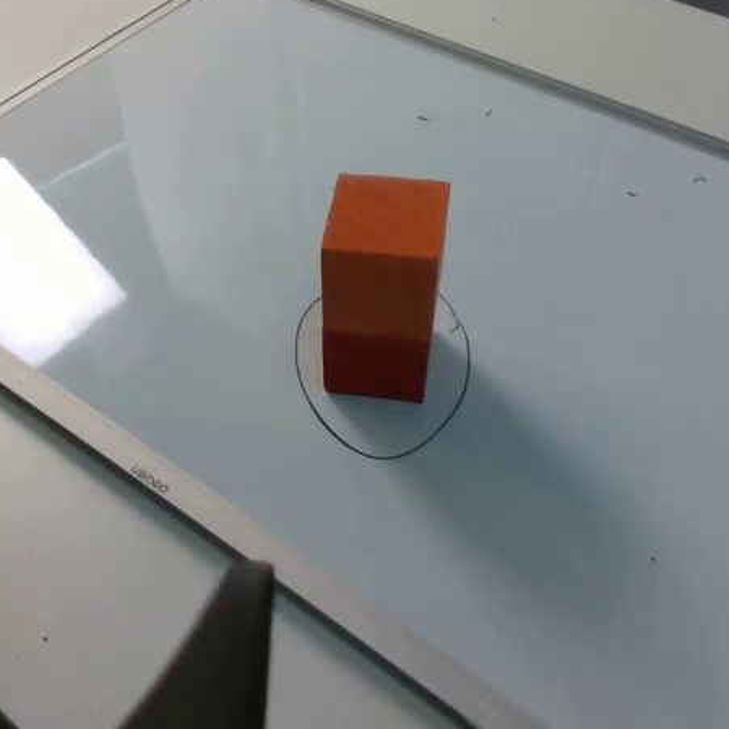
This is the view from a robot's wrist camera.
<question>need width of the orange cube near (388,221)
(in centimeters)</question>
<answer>~4.9 cm</answer>
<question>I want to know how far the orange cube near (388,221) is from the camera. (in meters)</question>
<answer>~0.417 m</answer>
